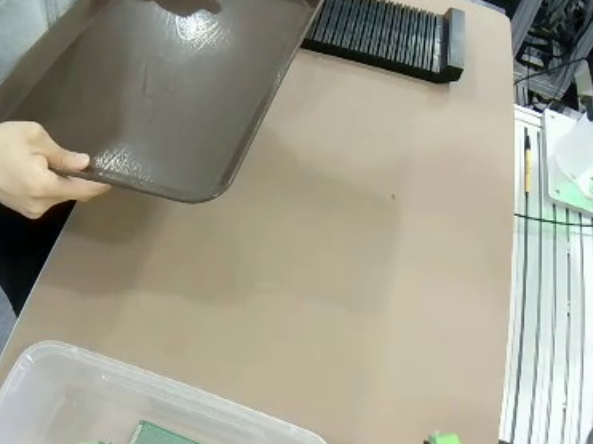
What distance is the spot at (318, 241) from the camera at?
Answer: Around 741 mm.
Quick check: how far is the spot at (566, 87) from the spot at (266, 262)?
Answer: Around 2042 mm.
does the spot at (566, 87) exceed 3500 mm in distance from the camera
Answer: No.
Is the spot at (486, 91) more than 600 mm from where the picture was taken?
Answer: Yes.
